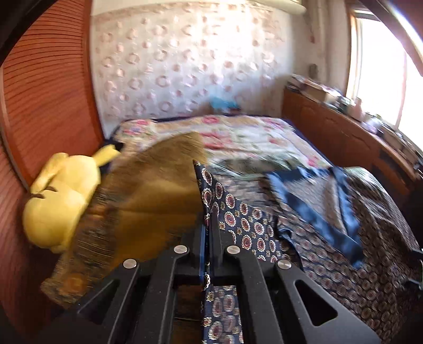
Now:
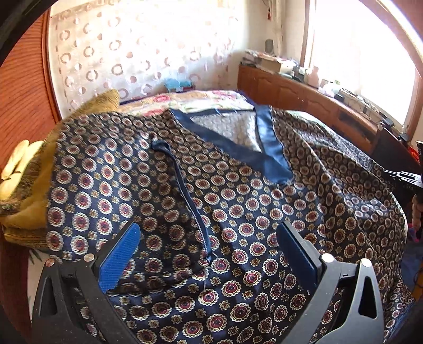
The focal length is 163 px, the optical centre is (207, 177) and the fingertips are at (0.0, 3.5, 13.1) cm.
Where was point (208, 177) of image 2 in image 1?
[313, 268]
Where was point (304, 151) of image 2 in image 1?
[374, 232]
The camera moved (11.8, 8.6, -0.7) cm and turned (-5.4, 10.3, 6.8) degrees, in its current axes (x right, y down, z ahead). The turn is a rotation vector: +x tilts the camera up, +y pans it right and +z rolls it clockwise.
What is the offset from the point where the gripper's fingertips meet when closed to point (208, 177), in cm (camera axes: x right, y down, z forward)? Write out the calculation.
Same point in image 1: (313, 268)
Lens distortion: too large to triangulate
Depth by eye ≈ 19.2 cm
Right of the camera = (x − centre x) × depth ÷ focal length = (208 − 207) × 19.2 ÷ 163 = 0.1 cm
Down from the camera = (y − centre y) × depth ÷ focal length = (177 − 177) × 19.2 ÷ 163 = 0.0 cm
Offset = (right, down, depth) − fingertips = (0.1, 0.0, 19.2) − (0.0, 3.5, 13.1) = (0.1, -3.5, 6.1) cm
Between the fingers? no
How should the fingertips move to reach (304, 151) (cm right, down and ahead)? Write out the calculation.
Same point in image 1: (374, 232)
Lens distortion: too large to triangulate
Depth by eye ≈ 21.9 cm
Right of the camera ≈ 15.0 cm
Down from the camera ≈ -4.1 cm
Offset = (right, down, depth) − fingertips = (15.0, -4.1, 21.9) − (0.0, 3.5, 13.1) = (15.0, -7.6, 8.8) cm
Between the fingers? no
